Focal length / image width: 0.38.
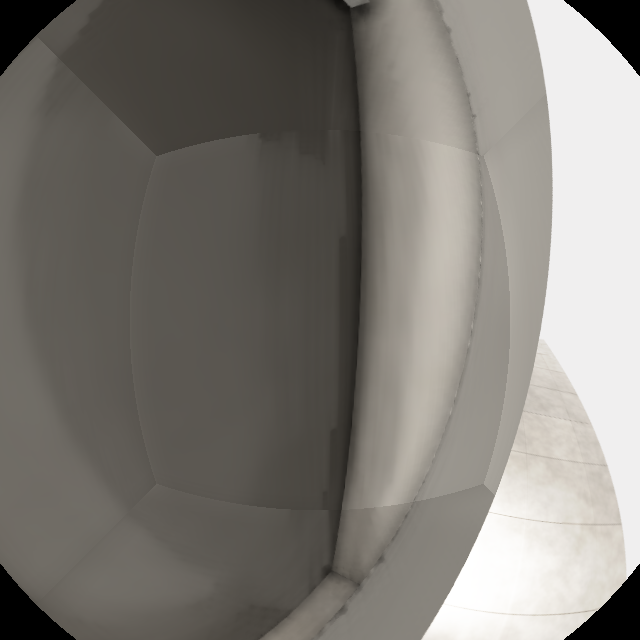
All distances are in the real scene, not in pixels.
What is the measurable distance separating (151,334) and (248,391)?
95 mm

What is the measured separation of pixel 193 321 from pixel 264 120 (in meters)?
0.164

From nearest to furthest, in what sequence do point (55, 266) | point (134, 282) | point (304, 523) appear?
point (55, 266) → point (134, 282) → point (304, 523)

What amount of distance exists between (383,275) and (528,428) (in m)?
2.204

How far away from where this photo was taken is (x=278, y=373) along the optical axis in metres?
0.215

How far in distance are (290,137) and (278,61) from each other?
0.290 ft

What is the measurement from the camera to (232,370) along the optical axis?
6.77 inches

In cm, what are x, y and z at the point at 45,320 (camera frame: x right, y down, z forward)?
(-13.5, 0.0, 6.3)

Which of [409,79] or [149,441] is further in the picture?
[409,79]

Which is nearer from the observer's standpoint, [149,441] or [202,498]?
[149,441]

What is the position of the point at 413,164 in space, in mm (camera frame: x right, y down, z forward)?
(110, -184, 231)

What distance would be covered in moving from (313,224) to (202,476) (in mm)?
246

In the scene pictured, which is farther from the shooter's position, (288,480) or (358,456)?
(358,456)

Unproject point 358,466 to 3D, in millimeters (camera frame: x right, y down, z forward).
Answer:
(73, 278, 399)

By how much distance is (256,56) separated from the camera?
11.1 centimetres

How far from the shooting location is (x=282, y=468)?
24.4cm

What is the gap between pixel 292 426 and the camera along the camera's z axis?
246 mm

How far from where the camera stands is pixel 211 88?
0.100m

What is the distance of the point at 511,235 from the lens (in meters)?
0.028

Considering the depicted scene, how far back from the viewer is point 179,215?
11.7 centimetres

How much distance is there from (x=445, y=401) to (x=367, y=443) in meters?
0.164

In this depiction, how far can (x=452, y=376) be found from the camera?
10.44 inches

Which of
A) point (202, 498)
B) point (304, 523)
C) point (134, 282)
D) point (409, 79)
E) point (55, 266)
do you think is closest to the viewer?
point (55, 266)
